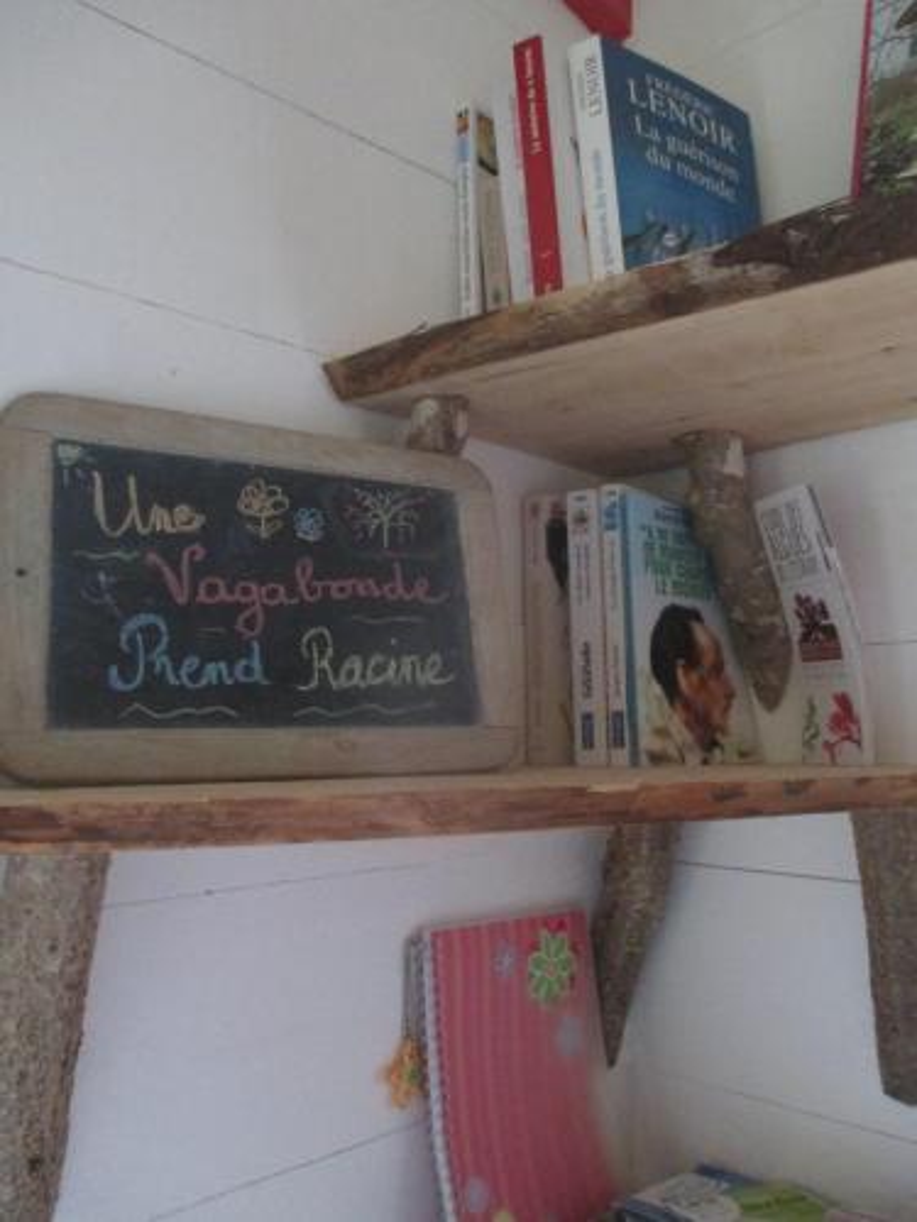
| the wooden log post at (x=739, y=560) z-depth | 101.0 centimeters |
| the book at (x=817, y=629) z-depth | 99.1 centimeters |
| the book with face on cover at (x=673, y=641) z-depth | 101.0 centimeters |
